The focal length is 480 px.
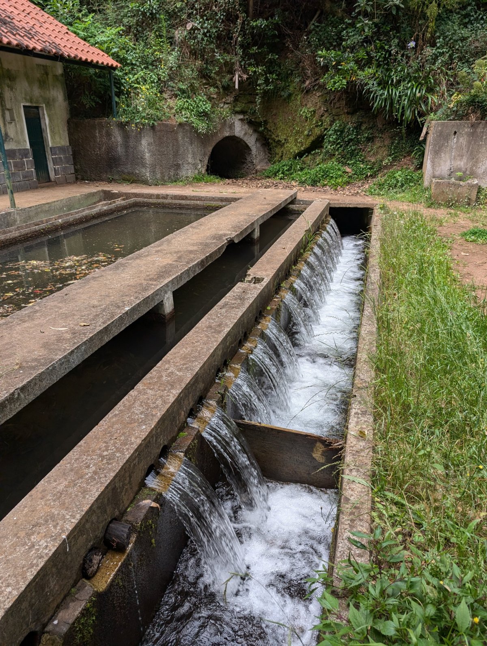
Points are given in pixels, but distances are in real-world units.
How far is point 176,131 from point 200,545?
11.5 metres

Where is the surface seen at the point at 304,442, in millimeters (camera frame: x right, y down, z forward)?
(424, 826, 3318)

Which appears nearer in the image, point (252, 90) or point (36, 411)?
point (36, 411)

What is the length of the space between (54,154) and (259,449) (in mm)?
11072

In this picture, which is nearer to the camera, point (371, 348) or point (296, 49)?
point (371, 348)

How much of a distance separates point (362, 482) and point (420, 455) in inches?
15.7

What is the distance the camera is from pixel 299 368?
497 cm

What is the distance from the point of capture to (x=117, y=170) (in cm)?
1241

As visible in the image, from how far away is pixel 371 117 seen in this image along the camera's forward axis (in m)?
13.6

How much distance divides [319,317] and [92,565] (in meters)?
4.60

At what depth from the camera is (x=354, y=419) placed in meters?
3.15

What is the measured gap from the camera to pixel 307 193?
471 inches

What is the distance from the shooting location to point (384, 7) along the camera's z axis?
41.4 feet

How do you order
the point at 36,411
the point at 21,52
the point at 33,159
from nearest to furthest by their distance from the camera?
the point at 36,411
the point at 21,52
the point at 33,159

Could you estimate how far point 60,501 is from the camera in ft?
6.68

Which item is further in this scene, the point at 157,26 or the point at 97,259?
the point at 157,26

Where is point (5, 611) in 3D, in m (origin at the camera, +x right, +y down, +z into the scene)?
(-0.78, 0.95, 1.58)

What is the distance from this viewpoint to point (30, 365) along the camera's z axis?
296 centimetres

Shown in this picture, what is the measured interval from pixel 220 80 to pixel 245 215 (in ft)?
27.1

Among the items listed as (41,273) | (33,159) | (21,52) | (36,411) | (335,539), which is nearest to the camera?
(335,539)

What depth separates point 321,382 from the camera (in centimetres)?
473

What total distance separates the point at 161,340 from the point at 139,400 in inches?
77.0

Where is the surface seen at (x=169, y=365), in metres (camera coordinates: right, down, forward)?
(-0.50, 0.28, 3.21)
